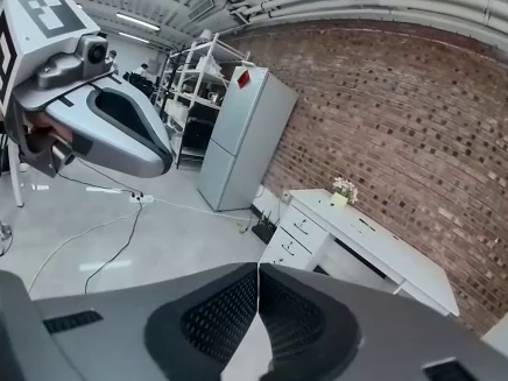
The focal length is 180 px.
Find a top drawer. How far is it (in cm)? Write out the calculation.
Location: (297, 224)
Endpoints: (285, 216), (322, 244)
Size in pixels = sqrt((322 - 285)^2 + (244 - 216)^2) = 46 px
Physical size ≈ 31.7 cm
Depth = focal length * physical size / size in pixels = 180 * 31.7 / 46 = 124.0 cm
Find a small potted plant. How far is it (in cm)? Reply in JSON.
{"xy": [346, 192], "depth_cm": 129.6}
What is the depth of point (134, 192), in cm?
158.1
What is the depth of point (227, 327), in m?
0.071
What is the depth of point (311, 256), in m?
1.097
